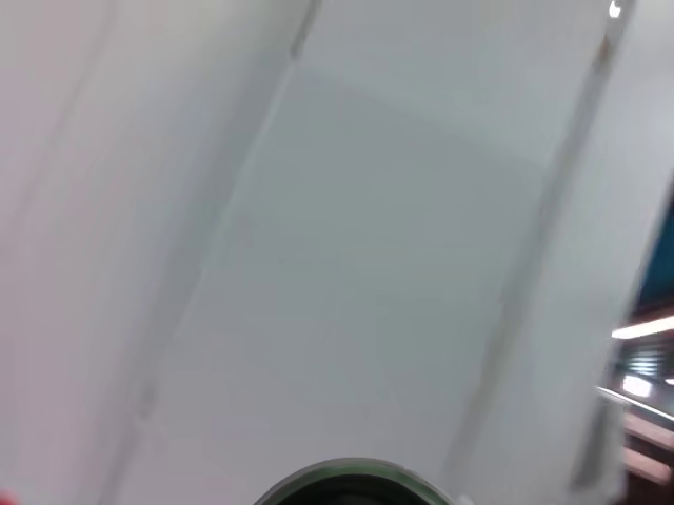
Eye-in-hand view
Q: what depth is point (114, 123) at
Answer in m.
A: 0.573 m.
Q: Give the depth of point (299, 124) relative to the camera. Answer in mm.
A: 844 mm.
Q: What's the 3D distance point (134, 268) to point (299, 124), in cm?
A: 29.1 cm.
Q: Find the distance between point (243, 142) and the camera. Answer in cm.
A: 82.0 cm.
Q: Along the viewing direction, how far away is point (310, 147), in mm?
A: 853 mm.
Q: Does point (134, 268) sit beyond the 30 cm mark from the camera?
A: Yes.
